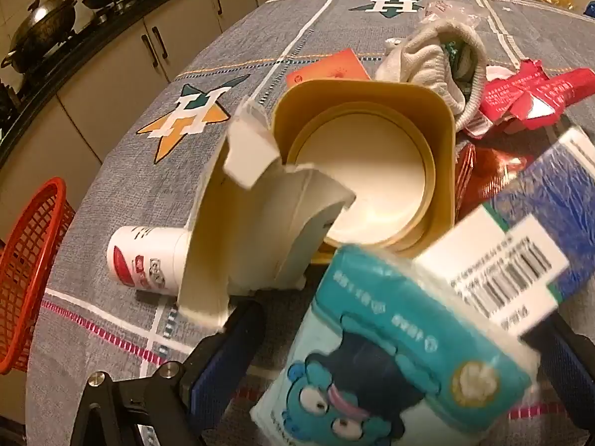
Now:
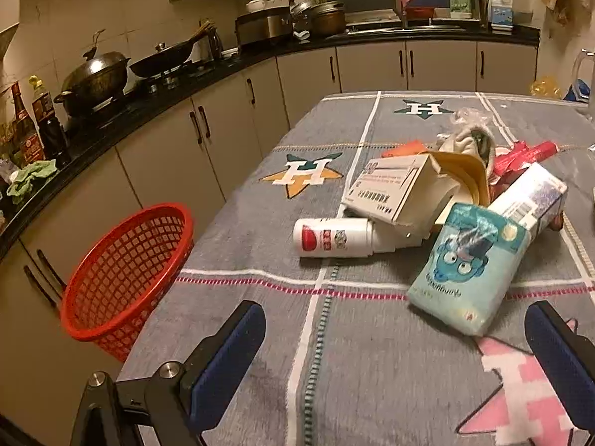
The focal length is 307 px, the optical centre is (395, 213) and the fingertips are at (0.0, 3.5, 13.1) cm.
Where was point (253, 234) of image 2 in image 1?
[102, 233]
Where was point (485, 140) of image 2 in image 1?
[466, 52]
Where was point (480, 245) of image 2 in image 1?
[389, 390]
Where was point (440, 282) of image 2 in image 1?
[295, 440]
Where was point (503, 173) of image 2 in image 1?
[497, 119]
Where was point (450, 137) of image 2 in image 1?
[400, 44]
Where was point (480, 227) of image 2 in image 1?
[397, 341]
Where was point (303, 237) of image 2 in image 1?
[116, 266]
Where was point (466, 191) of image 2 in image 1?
[413, 159]
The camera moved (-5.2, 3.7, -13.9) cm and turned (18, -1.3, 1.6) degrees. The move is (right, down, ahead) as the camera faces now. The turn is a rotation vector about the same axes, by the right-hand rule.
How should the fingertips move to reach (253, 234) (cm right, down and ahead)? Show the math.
Match in image 1: (102, 233)
Lens distortion: too large to triangulate
Estimated depth ≈ 26.0 cm
Right of the camera ≈ -13.1 cm
Down from the camera ≈ 1.9 cm
From the fingertips = (right, down, depth) - fingertips = (-13.1, 1.9, 26.0) - (0.0, 3.5, 13.1) = (-13.1, -1.6, 12.9) cm
Is that point where the fingertips would close? no
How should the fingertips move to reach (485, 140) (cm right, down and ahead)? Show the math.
Match in image 1: (466, 52)
Lens distortion: large, but it has little effect on this depth
Corrected for the turn = (466, 52) rotated by (-18, 1.3, -1.6) degrees = (463, 158)
Shift in x = 463 - 485 = -22 px
Pixels from centre = 463 - 395 = 68 px
Depth = (focal length × move right - pixels from centre × move ahead) / shift = (307 × (-5.2) - 68 × (-13.9)) / (-22) = (-1596.4 - (-945.2)) / (-22) = -651.2 / (-22) = 29.6 cm
Right of the camera ≈ 9.0 cm
Down from the camera ≈ -7.4 cm
From the fingertips = (right, down, depth) - fingertips = (9.0, -7.4, 29.6) - (0.0, 3.5, 13.1) = (9.0, -10.9, 16.5) cm
Is that point where the fingertips would close? no
